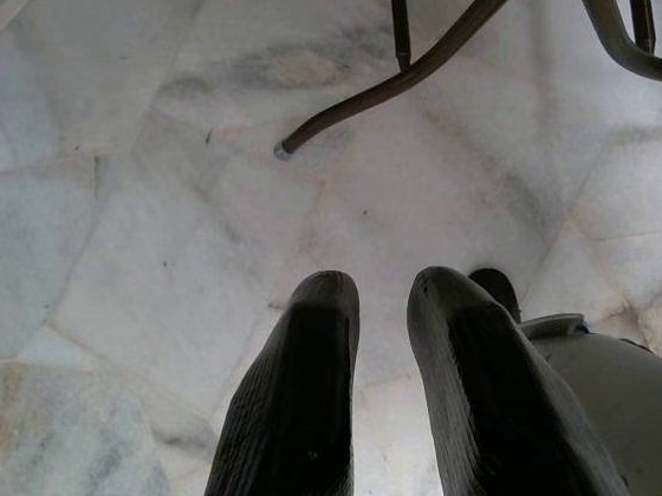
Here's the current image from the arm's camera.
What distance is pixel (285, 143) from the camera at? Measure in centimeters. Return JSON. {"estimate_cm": 68.9}
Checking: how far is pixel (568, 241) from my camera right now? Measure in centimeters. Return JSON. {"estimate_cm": 62.1}
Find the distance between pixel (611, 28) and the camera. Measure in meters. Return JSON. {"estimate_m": 0.396}
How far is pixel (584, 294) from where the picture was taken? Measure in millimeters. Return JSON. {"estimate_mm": 612}
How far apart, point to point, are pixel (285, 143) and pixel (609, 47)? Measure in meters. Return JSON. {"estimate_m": 0.414}
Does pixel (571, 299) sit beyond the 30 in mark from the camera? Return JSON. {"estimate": false}
